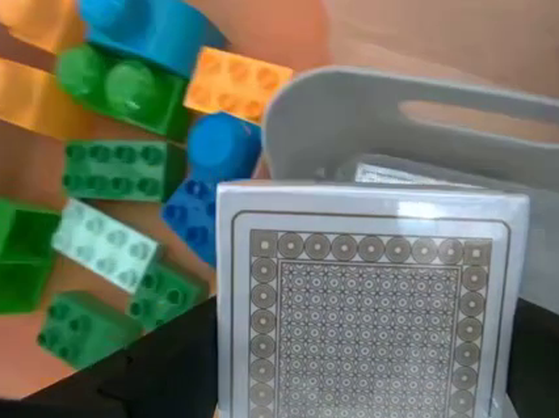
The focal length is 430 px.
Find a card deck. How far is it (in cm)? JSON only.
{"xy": [362, 326], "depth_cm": 9.2}
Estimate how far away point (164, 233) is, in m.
0.23
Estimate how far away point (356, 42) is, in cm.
21.1
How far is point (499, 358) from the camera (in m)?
0.09
